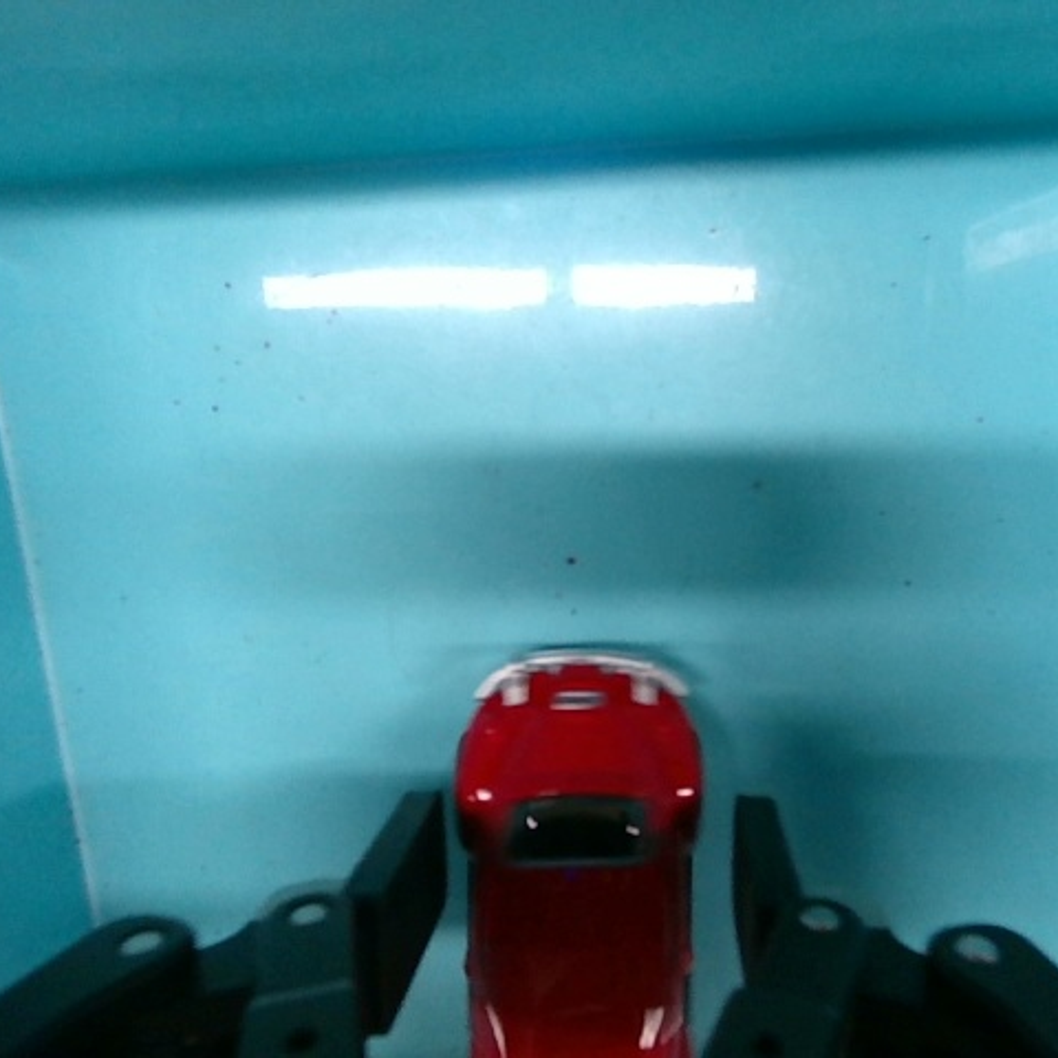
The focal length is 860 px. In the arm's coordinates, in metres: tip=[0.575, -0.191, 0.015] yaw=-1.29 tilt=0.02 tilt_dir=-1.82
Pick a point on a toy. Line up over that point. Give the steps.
Toy: pixel (578, 754)
Going straight down, the gripper lands at: (592, 842)
Error right in the picture ≈ -0.001 m
Error up in the picture ≈ 0.024 m
Picture right, in the arm's axes = (cos(yaw), sin(yaw)) = (cos(-1.29), sin(-1.29)) = (0.277, -0.961)
Picture up, in the arm's axes = (-sin(yaw), cos(yaw)) = (0.961, 0.277)
Move = error right · picture right + error up · picture up = -0.001 · (0.277, -0.961) + 0.024 · (0.961, 0.277) = (0.023, 0.008) m
Target = tip + move = (0.575, -0.191) + (0.023, 0.008) = (0.598, -0.183) m
Distance to move = √(0.023² + 0.008²) = 0.024 m
Lined up already (within 0.02 m)? 0.024 ≥ 0.02, so no
